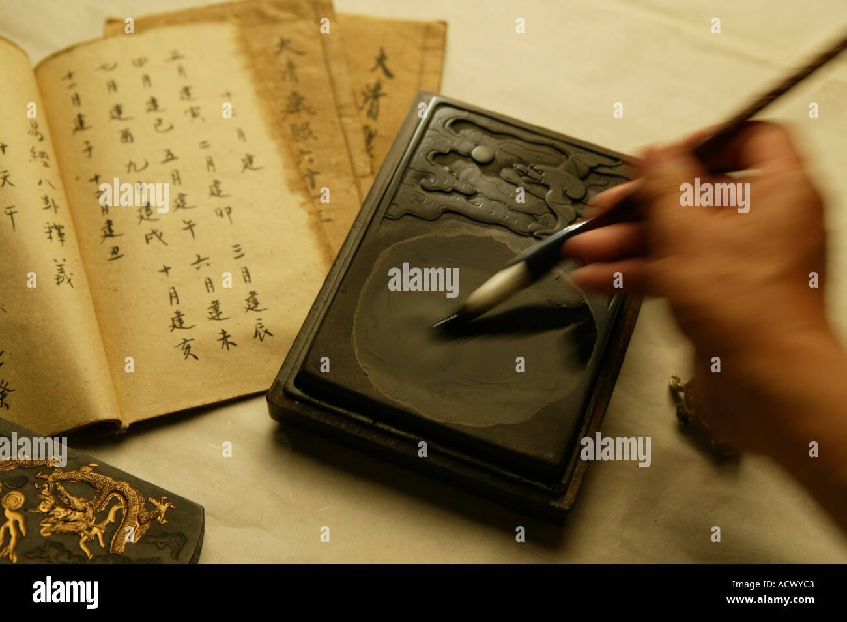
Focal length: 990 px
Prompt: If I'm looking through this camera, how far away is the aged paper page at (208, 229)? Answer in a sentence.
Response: The estimated depth of the aged paper page at (208, 229) from the camera is 52.4 centimeters.

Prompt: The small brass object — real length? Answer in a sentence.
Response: Tip to tip, the small brass object measures about 4.6 centimeters.

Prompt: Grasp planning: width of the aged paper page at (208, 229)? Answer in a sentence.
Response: The real width of the aged paper page at (208, 229) is roughly 12.1 centimeters.

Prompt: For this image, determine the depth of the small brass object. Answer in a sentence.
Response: The scene depth at the small brass object is 48.6 centimeters.

